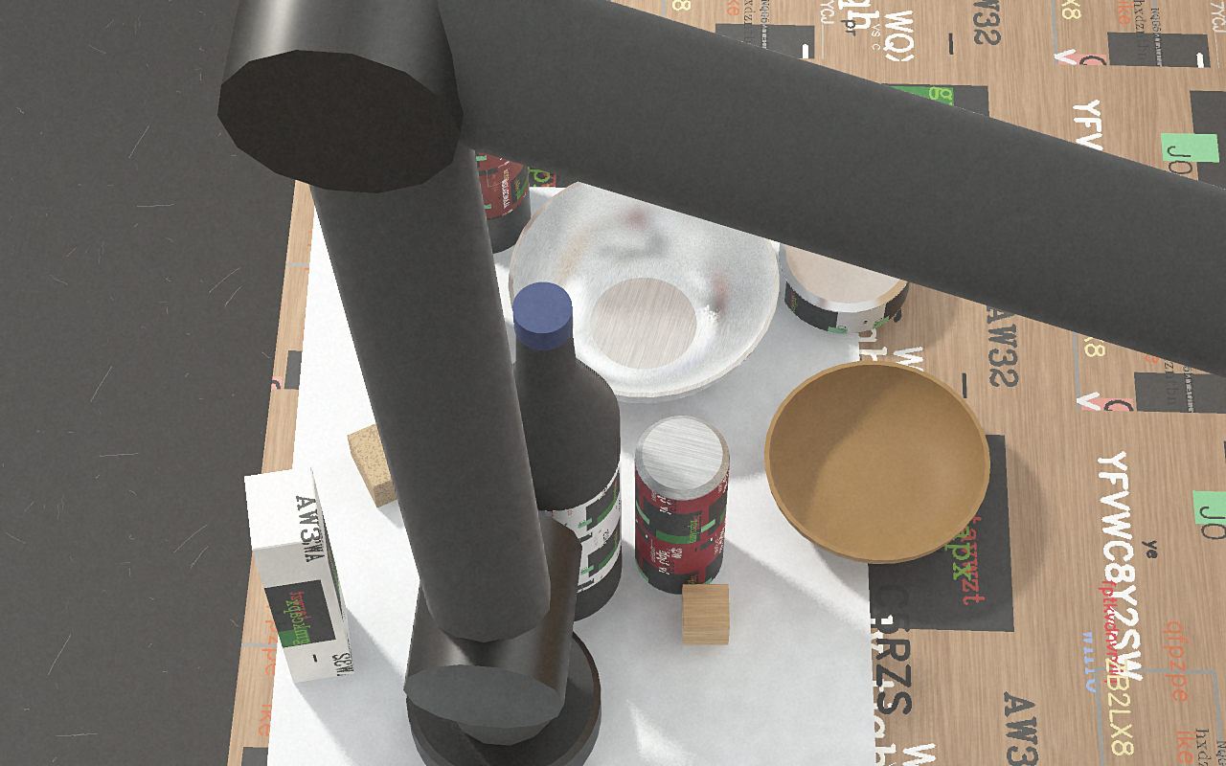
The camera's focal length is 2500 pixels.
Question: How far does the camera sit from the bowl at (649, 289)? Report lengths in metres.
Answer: 1.60 m

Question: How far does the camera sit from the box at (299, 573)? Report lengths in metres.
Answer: 1.35 m

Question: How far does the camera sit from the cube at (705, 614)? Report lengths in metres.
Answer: 1.46 m

